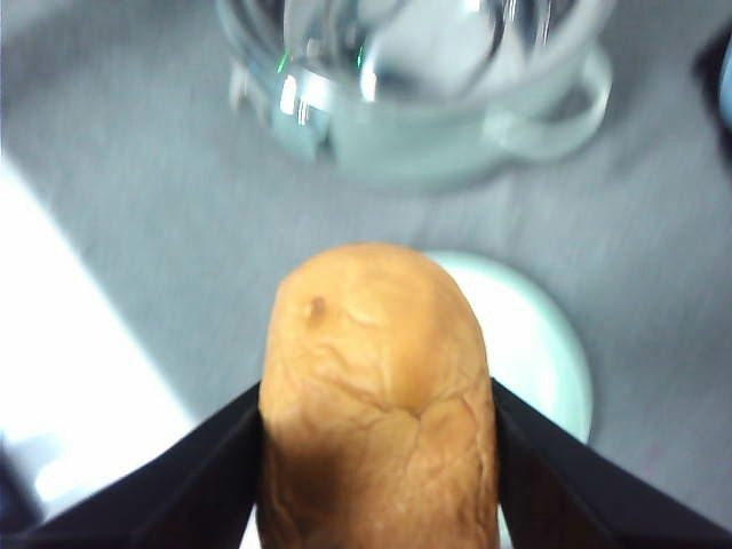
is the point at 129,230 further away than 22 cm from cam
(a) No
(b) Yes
b

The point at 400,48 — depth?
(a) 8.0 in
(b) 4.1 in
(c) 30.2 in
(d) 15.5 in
d

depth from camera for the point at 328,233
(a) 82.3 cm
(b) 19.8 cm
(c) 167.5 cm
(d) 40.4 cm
d

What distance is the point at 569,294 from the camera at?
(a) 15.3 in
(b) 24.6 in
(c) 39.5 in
a

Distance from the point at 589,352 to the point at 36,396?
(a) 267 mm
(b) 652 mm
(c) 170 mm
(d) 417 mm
d

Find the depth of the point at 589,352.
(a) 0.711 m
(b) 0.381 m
b

